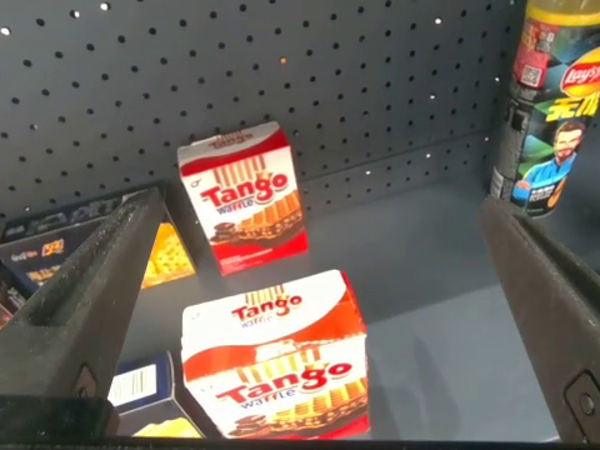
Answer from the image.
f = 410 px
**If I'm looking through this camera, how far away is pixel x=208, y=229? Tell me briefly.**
393 millimeters or so.

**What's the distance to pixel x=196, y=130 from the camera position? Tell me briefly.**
Somewhere near 386 millimeters.

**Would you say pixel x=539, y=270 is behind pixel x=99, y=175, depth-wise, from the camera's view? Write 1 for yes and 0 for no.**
0

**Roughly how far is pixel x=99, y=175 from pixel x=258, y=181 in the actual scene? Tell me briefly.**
~155 millimeters

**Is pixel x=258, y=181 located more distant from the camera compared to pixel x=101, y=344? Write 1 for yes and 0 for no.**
1

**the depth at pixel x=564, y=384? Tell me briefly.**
Maybe 83 millimeters.

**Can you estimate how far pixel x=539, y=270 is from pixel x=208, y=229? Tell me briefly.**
My estimate is 334 millimeters.

